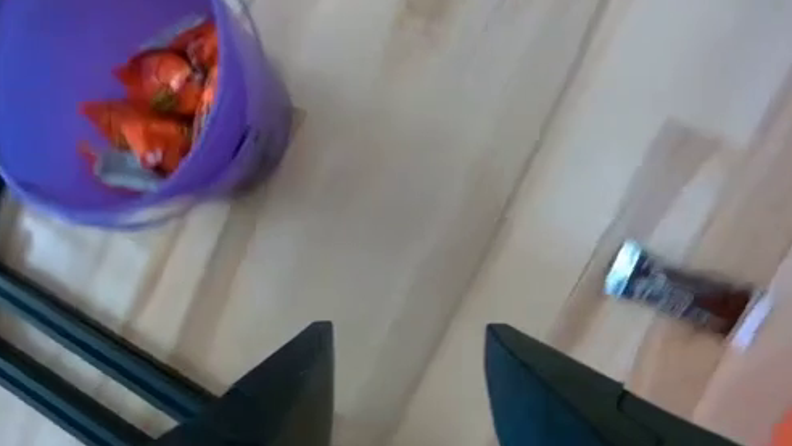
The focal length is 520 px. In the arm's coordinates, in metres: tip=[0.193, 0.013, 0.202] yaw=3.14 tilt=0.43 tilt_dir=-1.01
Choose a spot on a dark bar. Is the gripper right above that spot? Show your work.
Dark bar: at (681, 289)
Spot straight below the gripper: (466, 289)
Error right in the picture ~ 0.115 m
Error up in the picture ~ 0.002 m
Picture right, in the arm's axes = (cos(yaw), sin(yaw)) = (cos(3.14), sin(3.14)) = (-1.000, 0.002)
Picture up, in the arm's axes = (-sin(yaw), cos(yaw)) = (-0.002, -1.000)
Move = error right * picture right + error up * picture up = 0.115 * (-1.000, 0.002) + 0.002 * (-0.002, -1.000) = (-0.115, -0.002) m
Target = tip + move = (0.193, 0.013) + (-0.115, -0.002) = (0.078, 0.011) m
Length of the move = sqrt((-0.115)**2 + (-0.002)**2) = 0.115 m
Lined up (within 0.02 m)? 0.115 >= 0.02, so no
